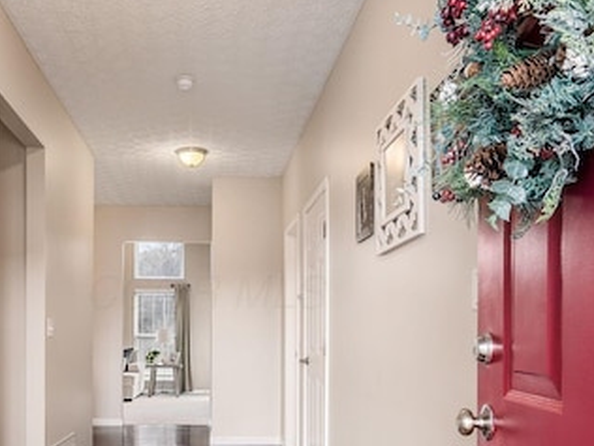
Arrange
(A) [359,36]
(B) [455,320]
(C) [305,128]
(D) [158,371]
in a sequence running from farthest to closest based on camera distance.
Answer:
1. (D) [158,371]
2. (C) [305,128]
3. (A) [359,36]
4. (B) [455,320]

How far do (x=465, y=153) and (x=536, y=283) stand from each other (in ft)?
0.76

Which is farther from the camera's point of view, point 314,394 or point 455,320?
point 314,394

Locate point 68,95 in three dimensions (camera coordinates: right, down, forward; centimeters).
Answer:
(-152, -84, 406)

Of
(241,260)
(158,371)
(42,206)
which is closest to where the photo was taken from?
(42,206)

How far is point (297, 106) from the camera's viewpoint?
4463 millimetres

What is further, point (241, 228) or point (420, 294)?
point (241, 228)

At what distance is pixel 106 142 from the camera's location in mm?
5055

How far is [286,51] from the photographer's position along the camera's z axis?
3.63 meters

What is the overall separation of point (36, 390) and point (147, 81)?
2036mm

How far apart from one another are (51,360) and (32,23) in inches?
79.4

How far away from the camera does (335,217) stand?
12.5ft

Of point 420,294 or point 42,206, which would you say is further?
point 42,206

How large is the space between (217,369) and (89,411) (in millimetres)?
1400

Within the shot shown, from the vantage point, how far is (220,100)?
428 centimetres

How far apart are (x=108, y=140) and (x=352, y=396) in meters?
3.00

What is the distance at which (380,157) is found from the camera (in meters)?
2.76

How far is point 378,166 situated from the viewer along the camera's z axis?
2.78 meters

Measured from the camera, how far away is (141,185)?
256 inches

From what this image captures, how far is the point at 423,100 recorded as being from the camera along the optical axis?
221cm

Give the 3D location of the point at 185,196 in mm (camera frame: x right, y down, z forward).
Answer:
(-1290, -293, 7059)

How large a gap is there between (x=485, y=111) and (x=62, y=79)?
343cm

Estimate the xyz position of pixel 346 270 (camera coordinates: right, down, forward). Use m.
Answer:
(0.26, 0.26, 3.45)
